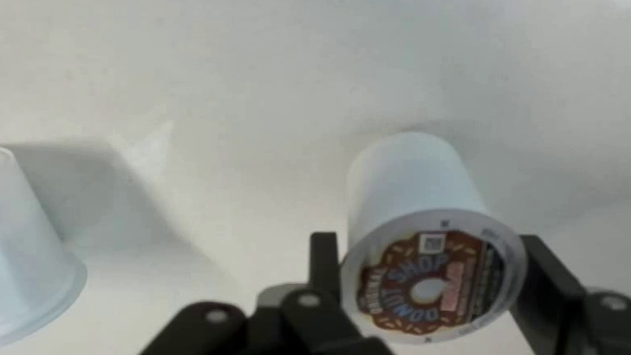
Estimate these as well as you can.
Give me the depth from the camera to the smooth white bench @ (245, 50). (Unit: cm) Estimated at 16.2cm.
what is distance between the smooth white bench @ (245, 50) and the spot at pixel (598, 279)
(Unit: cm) Best guess: 15.9cm.
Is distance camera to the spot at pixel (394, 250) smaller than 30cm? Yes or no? yes
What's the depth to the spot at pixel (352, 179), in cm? Around 17.9cm.
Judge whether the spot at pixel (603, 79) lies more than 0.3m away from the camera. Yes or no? no
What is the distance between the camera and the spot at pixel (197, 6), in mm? Estimated at 155mm.
